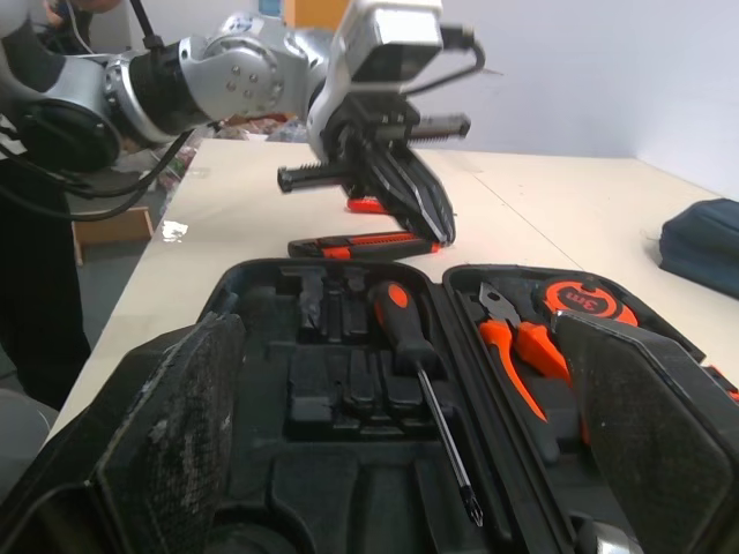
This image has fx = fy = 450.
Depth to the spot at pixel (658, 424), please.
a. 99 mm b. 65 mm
b
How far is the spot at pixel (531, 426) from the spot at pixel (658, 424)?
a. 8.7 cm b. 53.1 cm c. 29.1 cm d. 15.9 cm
d
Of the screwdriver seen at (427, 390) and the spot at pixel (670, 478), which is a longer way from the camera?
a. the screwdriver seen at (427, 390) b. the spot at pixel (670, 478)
a
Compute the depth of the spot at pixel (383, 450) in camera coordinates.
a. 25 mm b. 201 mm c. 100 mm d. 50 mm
b
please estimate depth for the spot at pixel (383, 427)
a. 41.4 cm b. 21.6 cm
b
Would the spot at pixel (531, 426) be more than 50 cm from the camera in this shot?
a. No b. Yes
a
